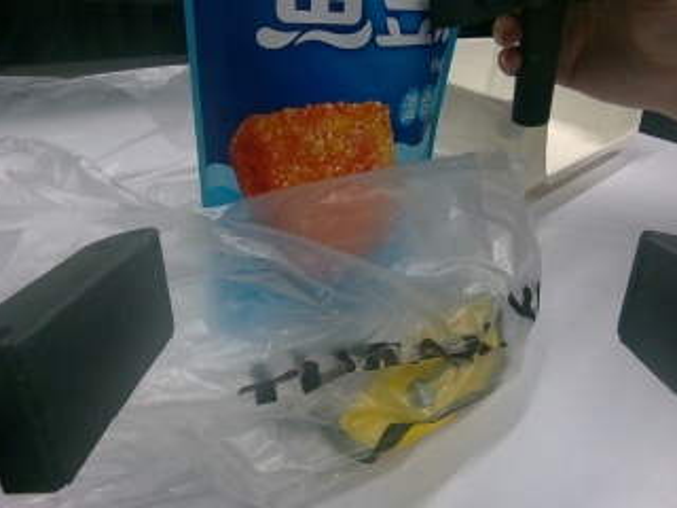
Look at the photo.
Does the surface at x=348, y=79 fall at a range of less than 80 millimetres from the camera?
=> no
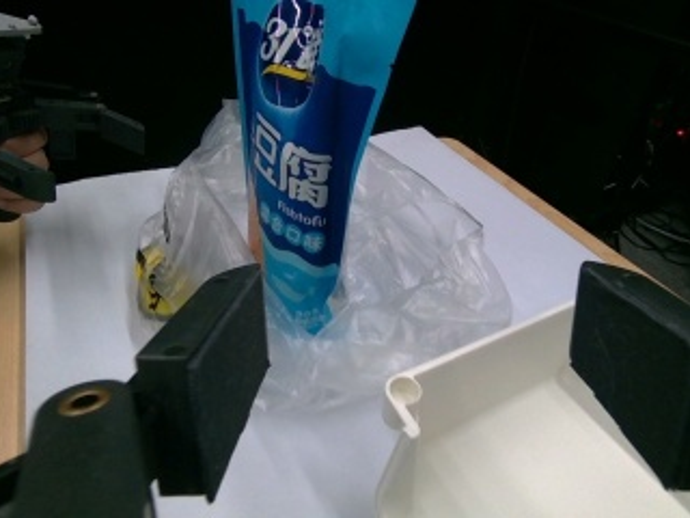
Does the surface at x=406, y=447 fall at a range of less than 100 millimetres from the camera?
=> no
